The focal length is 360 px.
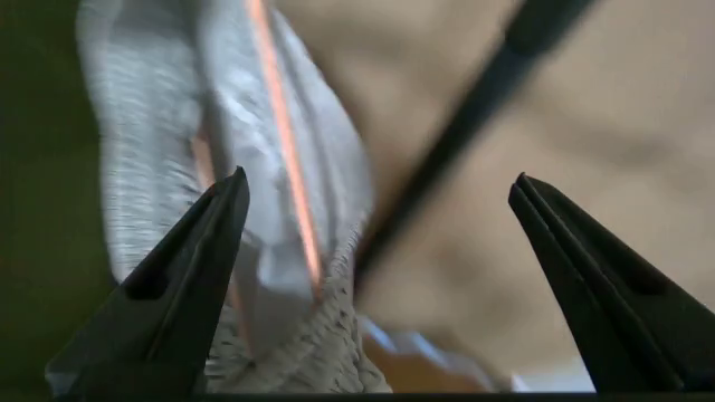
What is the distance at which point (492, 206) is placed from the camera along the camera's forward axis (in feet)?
1.74

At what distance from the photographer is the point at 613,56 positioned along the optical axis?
0.33 m

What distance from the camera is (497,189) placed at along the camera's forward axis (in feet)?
1.64

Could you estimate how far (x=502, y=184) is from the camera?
0.49 metres

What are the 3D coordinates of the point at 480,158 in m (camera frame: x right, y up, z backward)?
(0.160, 0.051, -0.453)

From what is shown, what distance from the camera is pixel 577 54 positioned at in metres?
0.33

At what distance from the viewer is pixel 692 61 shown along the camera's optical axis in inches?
12.78

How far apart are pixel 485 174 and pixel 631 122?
164mm

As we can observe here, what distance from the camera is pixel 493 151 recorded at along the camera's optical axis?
44.1cm

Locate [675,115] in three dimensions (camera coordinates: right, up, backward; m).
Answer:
(0.337, 0.087, -0.374)

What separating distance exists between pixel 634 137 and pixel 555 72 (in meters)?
0.14

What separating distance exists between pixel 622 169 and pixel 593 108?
0.12 m

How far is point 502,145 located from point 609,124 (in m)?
0.11

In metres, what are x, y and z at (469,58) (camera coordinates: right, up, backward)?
(0.111, 0.133, -0.343)

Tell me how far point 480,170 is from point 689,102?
0.21m

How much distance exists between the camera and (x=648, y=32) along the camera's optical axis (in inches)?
12.06

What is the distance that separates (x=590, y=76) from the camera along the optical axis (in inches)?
13.57
